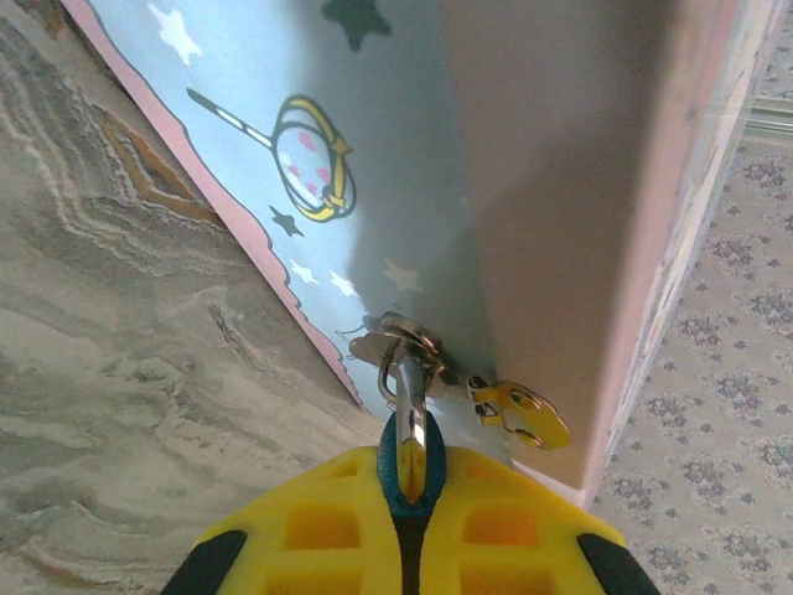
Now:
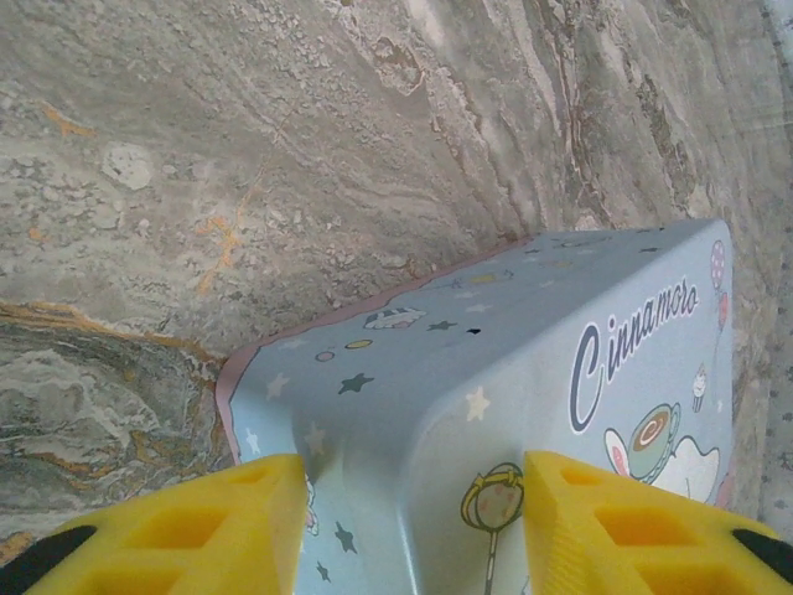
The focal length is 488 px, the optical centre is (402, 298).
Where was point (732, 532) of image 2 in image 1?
on the gripper
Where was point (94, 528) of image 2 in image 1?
on the gripper
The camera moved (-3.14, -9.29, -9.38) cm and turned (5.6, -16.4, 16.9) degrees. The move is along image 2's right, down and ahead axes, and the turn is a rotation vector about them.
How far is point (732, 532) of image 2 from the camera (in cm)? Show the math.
Match in image 1: it moves with the camera, so can't triangulate
Estimated depth ≈ 6.1 cm
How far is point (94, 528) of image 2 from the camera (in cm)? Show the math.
Match in image 1: it moves with the camera, so can't triangulate
Estimated depth ≈ 6.3 cm
